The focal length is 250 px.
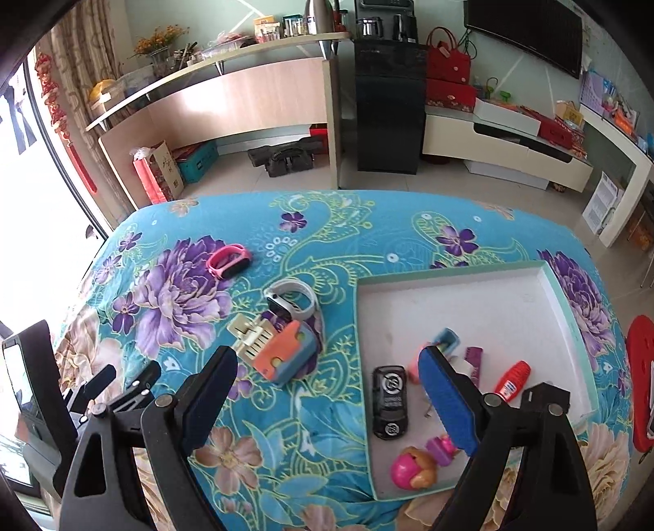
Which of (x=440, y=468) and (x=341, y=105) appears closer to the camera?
(x=440, y=468)

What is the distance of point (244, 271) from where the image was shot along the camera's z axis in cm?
33.1

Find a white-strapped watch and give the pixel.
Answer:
[292, 300]

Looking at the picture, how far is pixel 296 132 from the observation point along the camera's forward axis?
1368mm

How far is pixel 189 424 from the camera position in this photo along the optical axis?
62mm

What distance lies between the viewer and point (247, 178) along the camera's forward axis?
1.270 m

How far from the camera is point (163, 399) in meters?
0.067

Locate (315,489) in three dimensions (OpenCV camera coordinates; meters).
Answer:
(-0.009, 0.192, 0.172)

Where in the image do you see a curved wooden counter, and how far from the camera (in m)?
[245,97], 1.045 m

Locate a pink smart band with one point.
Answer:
(228,260)

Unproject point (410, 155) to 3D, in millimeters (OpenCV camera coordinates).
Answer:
(425, -631, 1100)

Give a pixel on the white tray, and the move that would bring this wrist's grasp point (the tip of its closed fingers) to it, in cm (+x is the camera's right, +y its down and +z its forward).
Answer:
(482, 302), offset (19.3, -1.0, 13.7)

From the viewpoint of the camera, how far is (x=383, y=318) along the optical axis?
0.894ft

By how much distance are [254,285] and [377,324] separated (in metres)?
0.160

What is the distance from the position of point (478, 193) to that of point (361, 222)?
43.89 inches

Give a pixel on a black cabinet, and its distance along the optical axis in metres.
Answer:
(388, 119), 0.963 metres

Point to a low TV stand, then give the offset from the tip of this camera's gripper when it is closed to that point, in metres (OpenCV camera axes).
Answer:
[510,150], offset (0.994, -0.738, 0.809)

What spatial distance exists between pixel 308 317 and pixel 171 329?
0.615ft

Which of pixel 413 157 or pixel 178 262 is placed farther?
pixel 413 157

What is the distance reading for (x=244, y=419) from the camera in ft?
0.715

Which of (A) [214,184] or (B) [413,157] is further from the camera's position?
(A) [214,184]

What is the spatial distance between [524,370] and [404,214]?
0.897ft

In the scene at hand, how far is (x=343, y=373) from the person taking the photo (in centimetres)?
24.4
